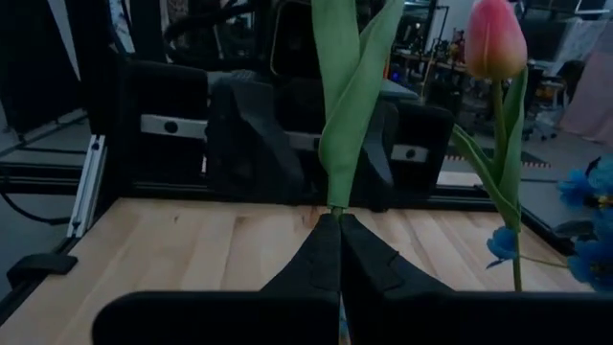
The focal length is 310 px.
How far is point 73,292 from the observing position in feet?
1.077

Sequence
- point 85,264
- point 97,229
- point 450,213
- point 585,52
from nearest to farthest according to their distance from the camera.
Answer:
point 85,264 < point 97,229 < point 450,213 < point 585,52

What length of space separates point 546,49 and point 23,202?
4917 mm

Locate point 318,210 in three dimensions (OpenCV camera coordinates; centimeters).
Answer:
(1.6, 6.2, 53.0)

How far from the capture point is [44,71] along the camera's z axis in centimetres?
270.2

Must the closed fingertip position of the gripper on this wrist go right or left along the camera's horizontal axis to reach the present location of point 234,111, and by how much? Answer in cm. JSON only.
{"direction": "left", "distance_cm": 4.4}

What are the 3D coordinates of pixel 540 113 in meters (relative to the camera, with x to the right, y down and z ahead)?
(3.077, -0.799, 4.102)

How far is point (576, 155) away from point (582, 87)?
1013 millimetres

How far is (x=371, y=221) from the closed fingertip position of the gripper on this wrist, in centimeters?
42.0

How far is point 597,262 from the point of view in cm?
18.7

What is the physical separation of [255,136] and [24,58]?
3503 mm

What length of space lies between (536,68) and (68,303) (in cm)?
489.2

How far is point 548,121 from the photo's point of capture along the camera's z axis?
13.620 ft

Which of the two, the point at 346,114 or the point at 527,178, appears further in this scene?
the point at 527,178

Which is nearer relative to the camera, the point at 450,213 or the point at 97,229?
the point at 97,229

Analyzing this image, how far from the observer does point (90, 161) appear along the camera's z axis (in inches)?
17.39

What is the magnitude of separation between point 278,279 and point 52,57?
12.055 feet

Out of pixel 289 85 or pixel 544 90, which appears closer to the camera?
pixel 289 85

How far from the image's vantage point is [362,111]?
0.113 m

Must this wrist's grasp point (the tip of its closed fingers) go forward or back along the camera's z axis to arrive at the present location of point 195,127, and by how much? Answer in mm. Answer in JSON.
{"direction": "forward", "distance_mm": 53}

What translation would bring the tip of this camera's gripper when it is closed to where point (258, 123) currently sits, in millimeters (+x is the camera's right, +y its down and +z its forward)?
(-31, -38, 13)

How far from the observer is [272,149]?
10.8 cm

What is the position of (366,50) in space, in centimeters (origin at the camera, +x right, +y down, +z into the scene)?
(2.1, -4.6, 11.5)

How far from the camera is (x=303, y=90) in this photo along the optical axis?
176mm

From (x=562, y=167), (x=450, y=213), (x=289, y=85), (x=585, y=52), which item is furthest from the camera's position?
(x=585, y=52)

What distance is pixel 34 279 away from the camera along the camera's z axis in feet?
1.107

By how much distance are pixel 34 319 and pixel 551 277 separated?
0.624m
